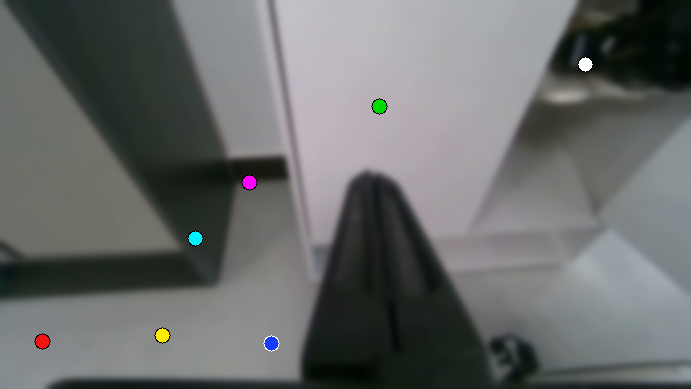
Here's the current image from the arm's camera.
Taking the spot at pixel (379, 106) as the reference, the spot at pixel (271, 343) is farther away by 10.5 inches.
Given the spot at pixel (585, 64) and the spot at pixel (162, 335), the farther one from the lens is the spot at pixel (162, 335).
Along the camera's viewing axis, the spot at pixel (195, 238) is 23.3 inches out.
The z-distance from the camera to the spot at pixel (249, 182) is 33.1 inches.
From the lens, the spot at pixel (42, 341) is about 25.1 inches away.
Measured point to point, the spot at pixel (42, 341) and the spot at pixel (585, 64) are 37.8 inches apart.
